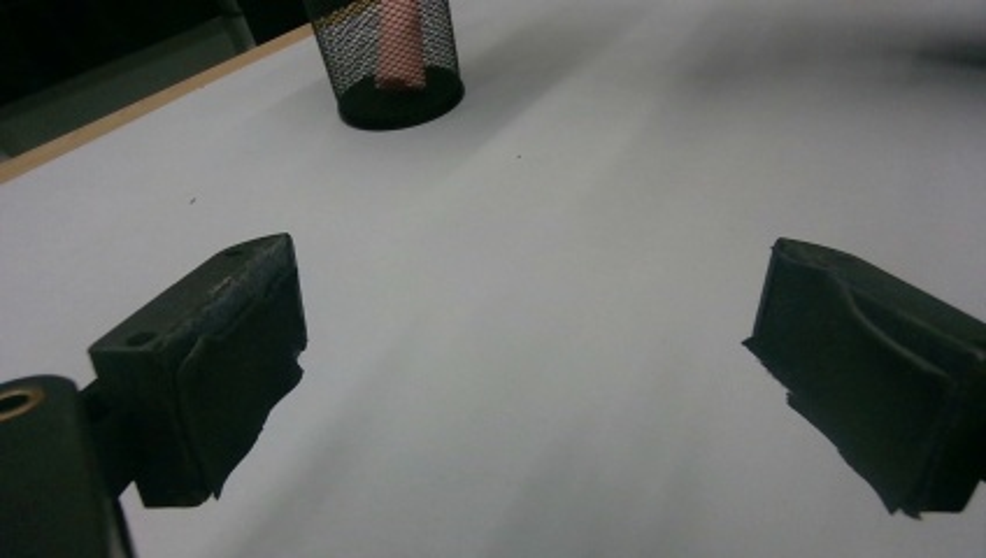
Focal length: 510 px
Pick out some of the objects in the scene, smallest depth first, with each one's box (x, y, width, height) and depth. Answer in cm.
black mesh pen holder: [305, 0, 160, 130], 29.8 cm
pink cylindrical object: [377, 0, 49, 91], 30.0 cm

